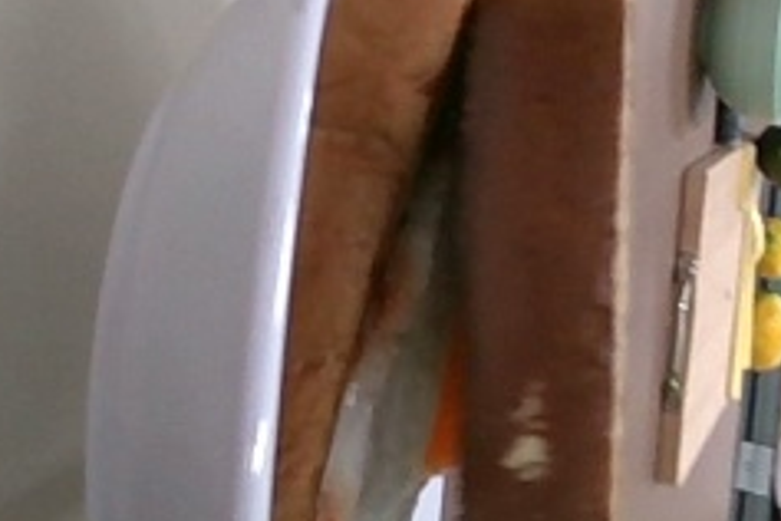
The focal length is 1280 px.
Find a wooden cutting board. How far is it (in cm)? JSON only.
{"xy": [720, 245], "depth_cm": 100.0}
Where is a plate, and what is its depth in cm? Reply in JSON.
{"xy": [205, 222], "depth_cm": 16.3}
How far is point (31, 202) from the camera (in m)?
0.230
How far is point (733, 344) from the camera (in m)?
1.137
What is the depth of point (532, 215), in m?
0.158
